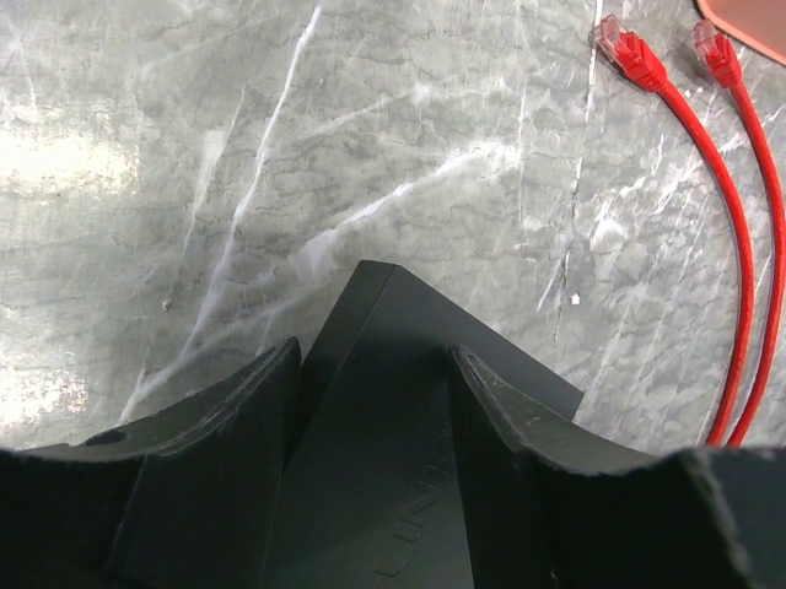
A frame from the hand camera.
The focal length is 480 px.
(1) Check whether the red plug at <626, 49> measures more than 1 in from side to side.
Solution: Nope.
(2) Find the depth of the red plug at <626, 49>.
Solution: 20.2 cm.
